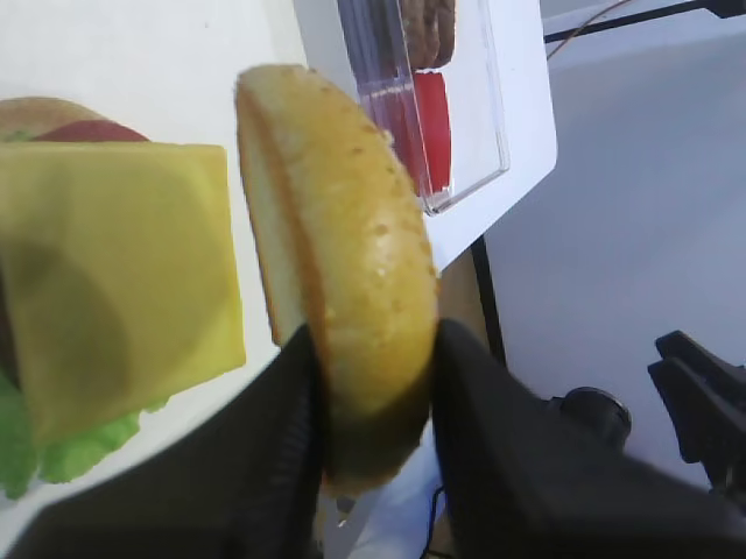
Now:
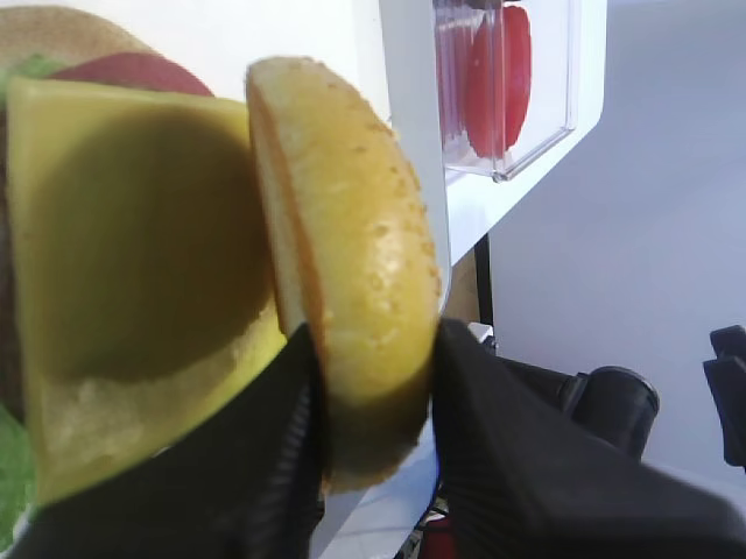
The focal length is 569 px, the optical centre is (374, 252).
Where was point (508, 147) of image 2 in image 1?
[440, 186]
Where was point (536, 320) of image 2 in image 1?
[551, 375]
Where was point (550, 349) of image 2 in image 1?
hidden
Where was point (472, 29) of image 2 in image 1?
[397, 94]
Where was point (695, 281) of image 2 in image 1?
[701, 319]
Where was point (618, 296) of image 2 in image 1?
[628, 342]
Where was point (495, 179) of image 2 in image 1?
[429, 213]
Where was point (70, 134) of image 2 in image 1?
[39, 176]
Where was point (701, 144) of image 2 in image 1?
[682, 185]
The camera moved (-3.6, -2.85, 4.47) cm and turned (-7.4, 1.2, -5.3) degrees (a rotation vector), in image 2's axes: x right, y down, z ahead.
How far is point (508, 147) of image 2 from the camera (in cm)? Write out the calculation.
Match in image 1: (440, 186)
Lens distortion: small
With the camera's turn undone = (440, 186) rotated by (7.4, -1.2, 5.3) degrees = (439, 116)
Parallax in x = 439 − 508 = -69 px
Pixels from centre = 439 − 374 = 65 px
Depth = (focal length × move right − pixels from centre × move ahead) ÷ parallax = (569 × (-3.6) − 65 × 4.47) ÷ (-69) = (-2048.4 − 290.55) ÷ (-69) = -2338.95 ÷ (-69) = 33.9 cm
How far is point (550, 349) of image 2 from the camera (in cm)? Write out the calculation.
Match in image 1: hidden, so can't triangulate
Estimated depth ≈ 261.4 cm
